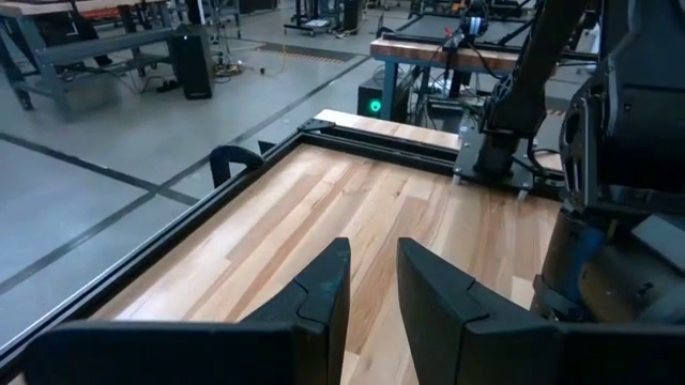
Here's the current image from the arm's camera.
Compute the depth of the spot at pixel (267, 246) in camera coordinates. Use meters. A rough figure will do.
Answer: 0.5 metres
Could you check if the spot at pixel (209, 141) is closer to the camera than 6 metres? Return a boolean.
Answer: true
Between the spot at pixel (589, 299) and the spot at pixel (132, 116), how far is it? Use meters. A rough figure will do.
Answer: 3.6 metres
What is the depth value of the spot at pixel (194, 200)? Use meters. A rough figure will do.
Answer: 2.0 metres
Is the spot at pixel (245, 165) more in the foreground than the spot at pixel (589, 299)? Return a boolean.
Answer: false
